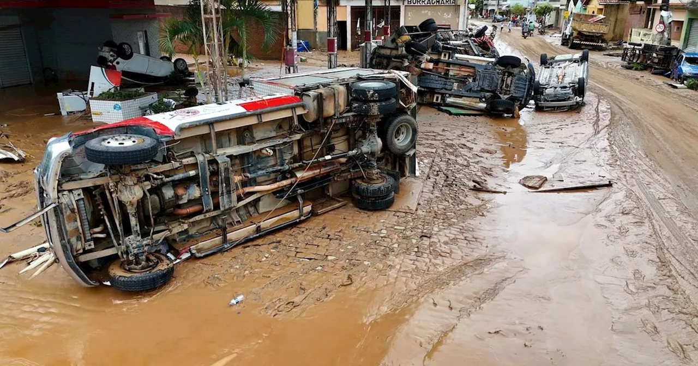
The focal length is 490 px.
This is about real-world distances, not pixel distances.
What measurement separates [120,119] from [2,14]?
8.82 metres

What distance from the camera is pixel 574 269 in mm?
6477

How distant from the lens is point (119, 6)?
56.6 feet

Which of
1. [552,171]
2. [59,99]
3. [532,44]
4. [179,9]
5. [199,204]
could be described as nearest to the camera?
[199,204]

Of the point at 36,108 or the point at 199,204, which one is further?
the point at 36,108

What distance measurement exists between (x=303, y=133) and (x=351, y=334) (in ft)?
11.2

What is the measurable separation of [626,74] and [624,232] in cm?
1763

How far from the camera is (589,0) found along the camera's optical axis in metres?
39.2

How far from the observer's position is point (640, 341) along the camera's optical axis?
5.06 m

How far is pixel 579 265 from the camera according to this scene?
6594 mm

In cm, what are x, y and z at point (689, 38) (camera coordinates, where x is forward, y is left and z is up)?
(2580, -1800, 762)

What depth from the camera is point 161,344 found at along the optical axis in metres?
4.89

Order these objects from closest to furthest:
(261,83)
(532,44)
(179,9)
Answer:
(261,83) < (179,9) < (532,44)

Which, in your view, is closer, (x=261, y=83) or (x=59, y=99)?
(x=261, y=83)

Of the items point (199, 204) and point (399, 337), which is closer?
point (399, 337)

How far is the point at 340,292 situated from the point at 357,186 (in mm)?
2544

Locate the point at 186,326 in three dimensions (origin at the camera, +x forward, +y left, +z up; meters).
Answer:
(5.16, 1.72, -1.52)

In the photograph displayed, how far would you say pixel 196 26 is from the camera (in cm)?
1221

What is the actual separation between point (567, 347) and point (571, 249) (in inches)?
95.4

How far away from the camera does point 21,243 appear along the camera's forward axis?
676cm

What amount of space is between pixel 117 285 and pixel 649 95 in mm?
18630

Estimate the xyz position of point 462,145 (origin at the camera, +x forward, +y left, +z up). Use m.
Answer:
(12.24, -2.85, 0.95)

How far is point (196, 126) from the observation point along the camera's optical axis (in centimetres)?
619
